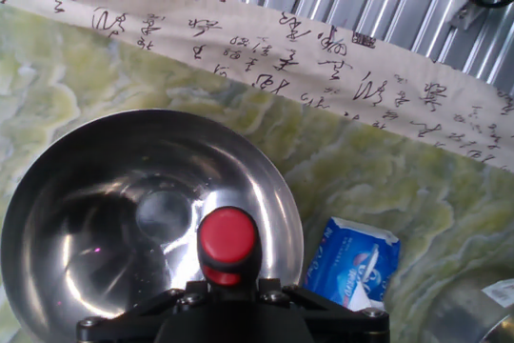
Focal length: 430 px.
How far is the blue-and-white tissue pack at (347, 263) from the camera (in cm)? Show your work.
Real size ≈ 9.8 cm
Endpoints: (317, 253), (389, 277)
Size in pixels = √((389 − 317)² + (277 − 253)²) = 76 px
Distance = focal length × real size ÷ size in pixels = 430 × 9.8 ÷ 76 = 55.4 cm
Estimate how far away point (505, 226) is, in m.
0.617
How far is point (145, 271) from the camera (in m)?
0.462
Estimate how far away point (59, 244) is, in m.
0.414
